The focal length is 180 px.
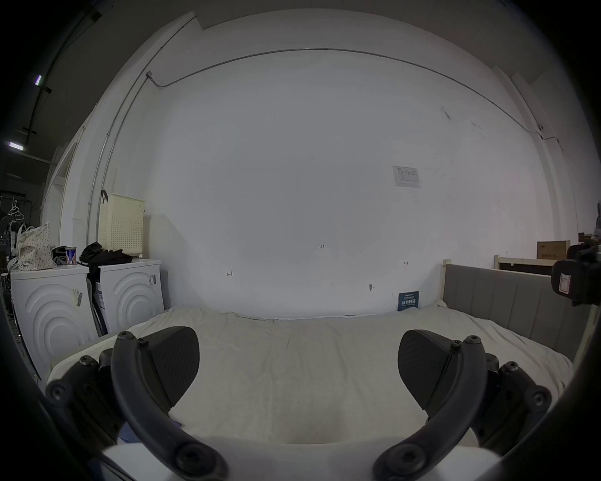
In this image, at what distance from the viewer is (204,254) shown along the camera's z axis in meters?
1.212

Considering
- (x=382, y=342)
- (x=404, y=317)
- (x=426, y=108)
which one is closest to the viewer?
(x=382, y=342)

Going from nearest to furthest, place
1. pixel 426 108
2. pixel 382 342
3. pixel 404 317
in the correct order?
pixel 382 342, pixel 404 317, pixel 426 108

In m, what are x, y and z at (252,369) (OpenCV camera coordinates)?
(-0.175, 0.467, 0.528)

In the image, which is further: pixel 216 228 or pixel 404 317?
pixel 216 228

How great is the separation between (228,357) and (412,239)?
130.7 centimetres

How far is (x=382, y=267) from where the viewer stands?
112.8 cm

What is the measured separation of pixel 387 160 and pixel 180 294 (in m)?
1.948

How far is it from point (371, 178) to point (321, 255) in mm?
644

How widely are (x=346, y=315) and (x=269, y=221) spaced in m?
0.826

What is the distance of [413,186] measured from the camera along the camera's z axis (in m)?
1.128

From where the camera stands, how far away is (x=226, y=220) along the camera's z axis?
1204mm

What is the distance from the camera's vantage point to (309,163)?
117.5 centimetres

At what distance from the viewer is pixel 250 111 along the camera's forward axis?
3.985 ft

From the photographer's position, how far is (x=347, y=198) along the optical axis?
3.792 feet

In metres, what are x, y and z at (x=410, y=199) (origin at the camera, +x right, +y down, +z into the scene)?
(0.804, -0.306, 1.128)

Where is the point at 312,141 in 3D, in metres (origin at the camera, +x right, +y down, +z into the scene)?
(0.084, -0.734, 1.178)

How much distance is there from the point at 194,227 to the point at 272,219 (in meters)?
0.633

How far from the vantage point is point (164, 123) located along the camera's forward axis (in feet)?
4.273

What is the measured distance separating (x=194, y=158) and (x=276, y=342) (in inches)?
59.01

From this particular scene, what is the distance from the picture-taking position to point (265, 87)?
121.4 centimetres

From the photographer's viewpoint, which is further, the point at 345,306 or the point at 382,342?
the point at 345,306
